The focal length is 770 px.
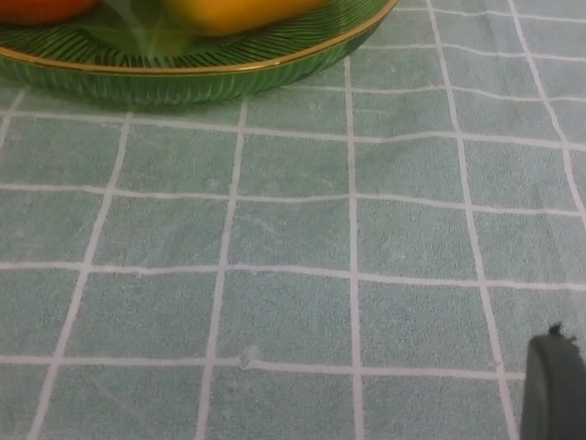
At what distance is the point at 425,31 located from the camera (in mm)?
399

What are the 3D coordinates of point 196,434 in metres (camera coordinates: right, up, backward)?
(-0.029, -0.064, -0.235)

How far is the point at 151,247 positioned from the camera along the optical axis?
0.944 feet

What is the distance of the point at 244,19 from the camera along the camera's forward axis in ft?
1.207

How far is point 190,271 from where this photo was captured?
0.919ft

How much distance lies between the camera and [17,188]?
0.307 m

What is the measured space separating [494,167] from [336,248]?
0.085 m

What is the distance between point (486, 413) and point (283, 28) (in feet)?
0.752

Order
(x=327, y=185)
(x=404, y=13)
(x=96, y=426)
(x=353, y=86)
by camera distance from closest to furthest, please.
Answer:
(x=96, y=426), (x=327, y=185), (x=353, y=86), (x=404, y=13)

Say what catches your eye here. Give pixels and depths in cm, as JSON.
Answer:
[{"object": "plate", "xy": [162, 77], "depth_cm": 30.6}]

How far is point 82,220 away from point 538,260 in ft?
0.569

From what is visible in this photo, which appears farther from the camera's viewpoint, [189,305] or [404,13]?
[404,13]

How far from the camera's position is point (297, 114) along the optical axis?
34.6cm

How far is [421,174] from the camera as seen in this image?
0.320 meters

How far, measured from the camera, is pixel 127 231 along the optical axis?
29.3 cm

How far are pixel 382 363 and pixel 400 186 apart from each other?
87mm

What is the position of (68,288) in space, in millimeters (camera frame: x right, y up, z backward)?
(-77, -24, -273)
